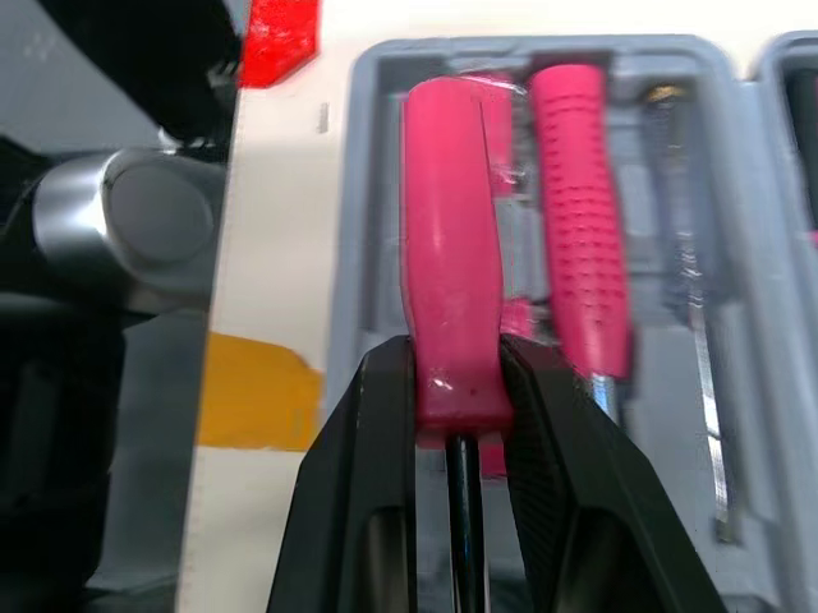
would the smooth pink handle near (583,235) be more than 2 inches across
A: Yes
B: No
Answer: B
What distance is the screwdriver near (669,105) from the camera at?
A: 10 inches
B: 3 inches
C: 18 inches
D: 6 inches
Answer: D
